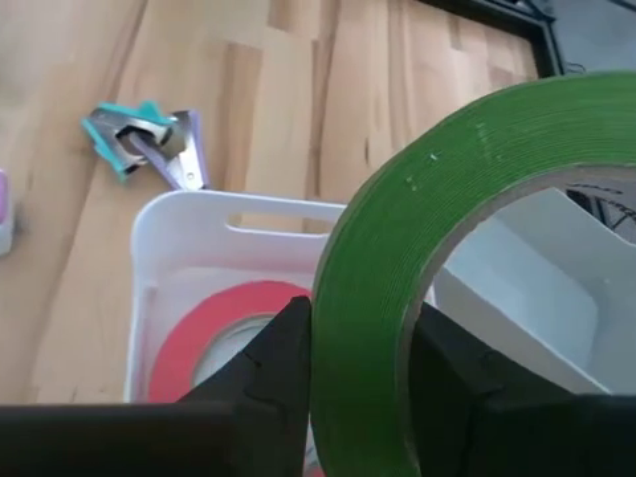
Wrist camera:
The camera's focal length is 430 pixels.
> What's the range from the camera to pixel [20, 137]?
25.5 centimetres
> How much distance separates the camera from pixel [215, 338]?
21.9 centimetres
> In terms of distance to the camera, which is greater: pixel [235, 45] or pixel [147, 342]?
Pixel [235, 45]
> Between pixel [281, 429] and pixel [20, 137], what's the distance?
27.7 centimetres
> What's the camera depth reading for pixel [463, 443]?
6.6 centimetres
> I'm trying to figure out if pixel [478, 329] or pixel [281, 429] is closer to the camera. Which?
Pixel [281, 429]
